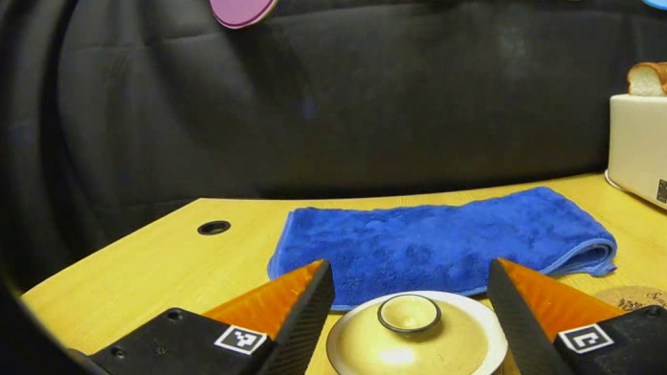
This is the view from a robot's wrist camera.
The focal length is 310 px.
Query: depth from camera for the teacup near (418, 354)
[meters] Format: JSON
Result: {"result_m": 0.114}
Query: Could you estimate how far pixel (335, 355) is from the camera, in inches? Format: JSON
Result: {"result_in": 5.0}
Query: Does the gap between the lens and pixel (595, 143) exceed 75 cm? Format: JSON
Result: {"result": false}
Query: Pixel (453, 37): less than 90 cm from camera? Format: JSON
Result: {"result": true}
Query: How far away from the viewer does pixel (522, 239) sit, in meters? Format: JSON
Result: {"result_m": 0.231}
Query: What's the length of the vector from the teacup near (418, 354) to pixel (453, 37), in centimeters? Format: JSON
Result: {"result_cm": 42.1}
